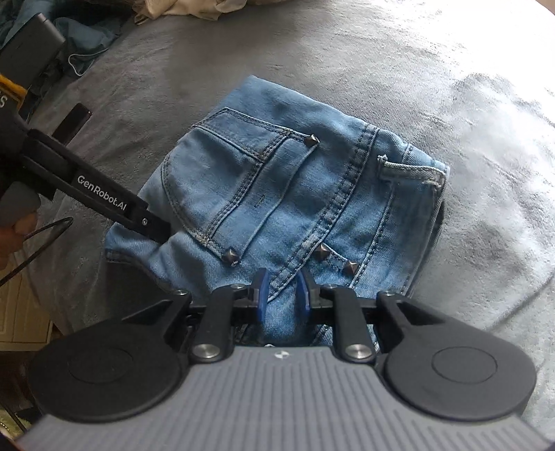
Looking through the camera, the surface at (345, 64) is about 26.1 cm away.
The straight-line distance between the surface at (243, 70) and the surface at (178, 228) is 21.0 cm.
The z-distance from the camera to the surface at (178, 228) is 19.5 cm.
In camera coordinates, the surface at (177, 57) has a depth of 31.1 cm.
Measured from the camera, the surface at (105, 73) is 34.1 cm away.
